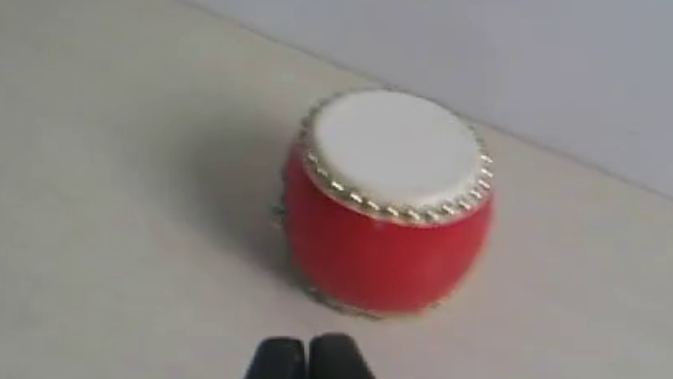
Side to side, the width of the red drum is about thirteen centimetres.
